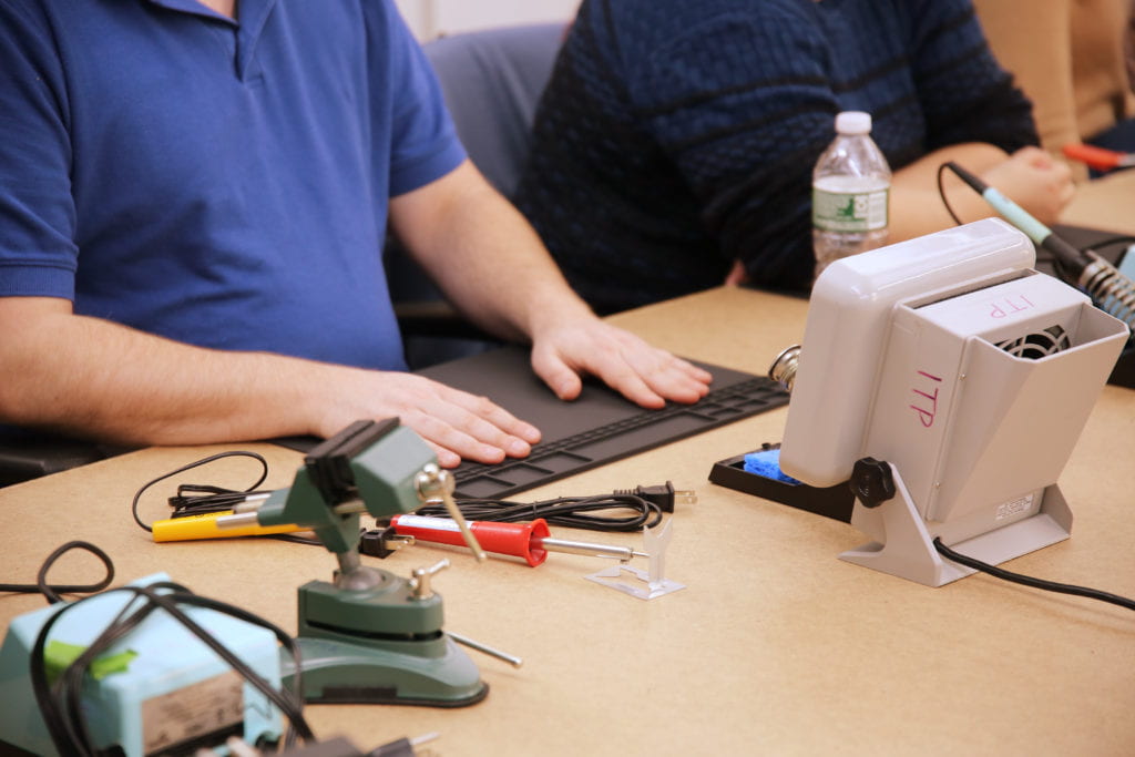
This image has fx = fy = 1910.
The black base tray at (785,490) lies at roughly 139.3 cm from the camera.
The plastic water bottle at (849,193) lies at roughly 176.2 cm from the camera.
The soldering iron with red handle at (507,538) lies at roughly 129.5 cm from the camera.
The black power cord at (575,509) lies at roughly 135.9 cm from the camera.
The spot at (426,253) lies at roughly 198.0 cm from the camera.
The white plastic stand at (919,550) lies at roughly 127.4 cm from the camera.
